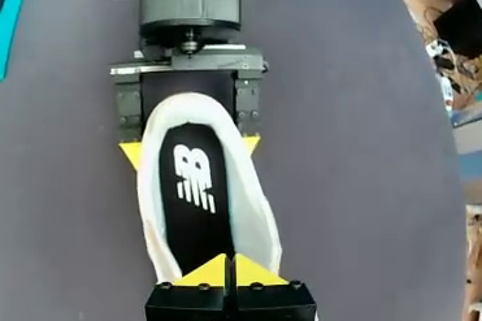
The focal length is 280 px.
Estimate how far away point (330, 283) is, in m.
0.27
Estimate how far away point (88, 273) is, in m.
0.24
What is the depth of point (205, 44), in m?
0.20
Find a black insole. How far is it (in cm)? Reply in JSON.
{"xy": [191, 160], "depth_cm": 23.7}
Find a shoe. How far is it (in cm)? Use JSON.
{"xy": [203, 205], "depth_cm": 23.2}
